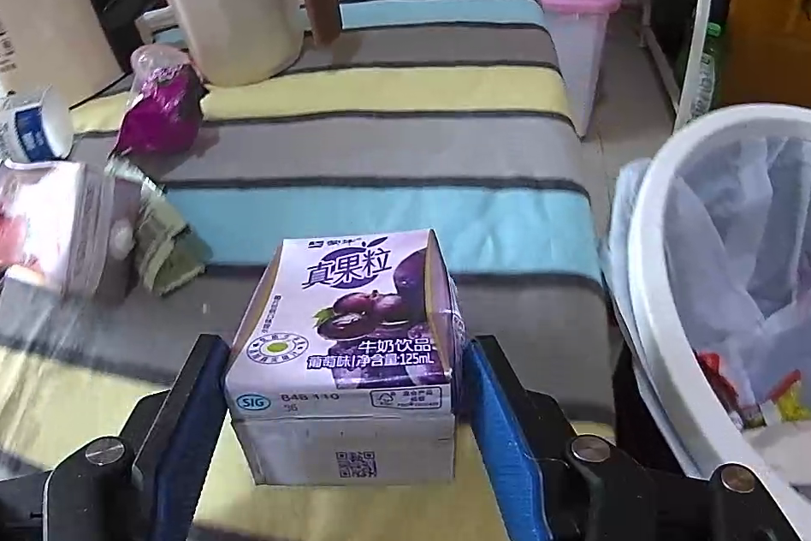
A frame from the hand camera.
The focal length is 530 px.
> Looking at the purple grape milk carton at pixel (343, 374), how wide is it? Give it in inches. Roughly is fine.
I'd say 2 inches.
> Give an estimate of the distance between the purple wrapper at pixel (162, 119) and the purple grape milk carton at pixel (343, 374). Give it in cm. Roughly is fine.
Around 19 centimeters.
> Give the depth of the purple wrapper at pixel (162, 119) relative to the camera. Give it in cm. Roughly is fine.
Maybe 25 centimeters.
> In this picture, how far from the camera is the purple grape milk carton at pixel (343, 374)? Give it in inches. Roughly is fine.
About 4 inches from the camera.
